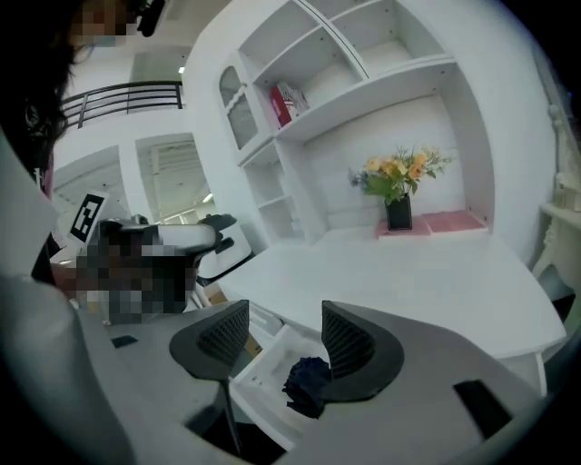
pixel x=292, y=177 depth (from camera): 57 centimeters
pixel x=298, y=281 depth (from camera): 40 centimeters
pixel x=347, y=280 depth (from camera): 33 centimeters
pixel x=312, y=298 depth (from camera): 32 centimeters
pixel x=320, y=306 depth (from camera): 28 centimeters
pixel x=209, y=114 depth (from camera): 101 centimeters
